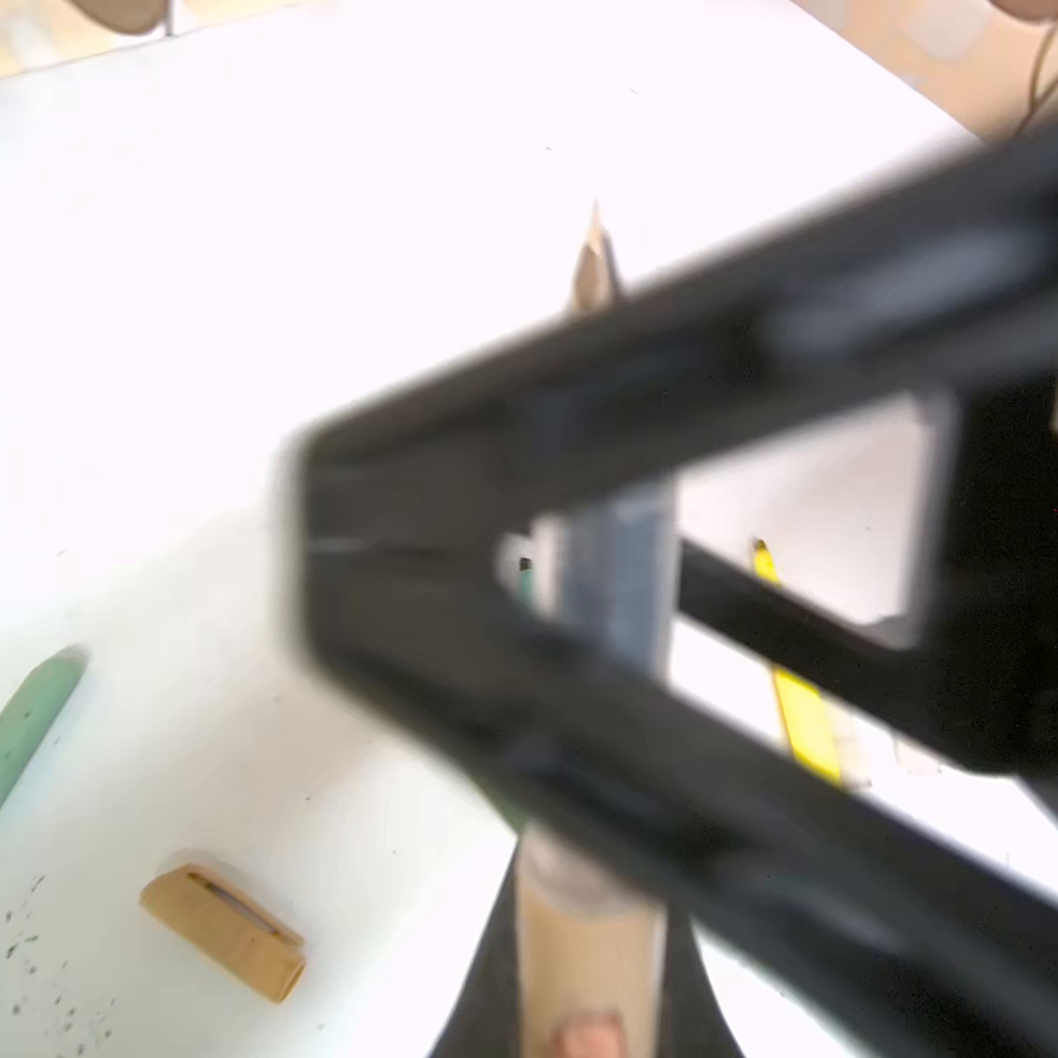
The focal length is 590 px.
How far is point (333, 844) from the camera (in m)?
0.214
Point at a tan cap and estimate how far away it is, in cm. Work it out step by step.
Pixel: (223, 935)
Endpoints: (160, 875), (299, 980)
Apparent span = √((299 − 160)² + (980 − 875)²) = 174 px
Actual span ≈ 5.8 cm
Depth = focal length × actual span ÷ apparent span = 590 × 5.8 ÷ 174 = 19.7 cm
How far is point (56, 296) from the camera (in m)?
0.300
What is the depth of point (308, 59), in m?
0.409
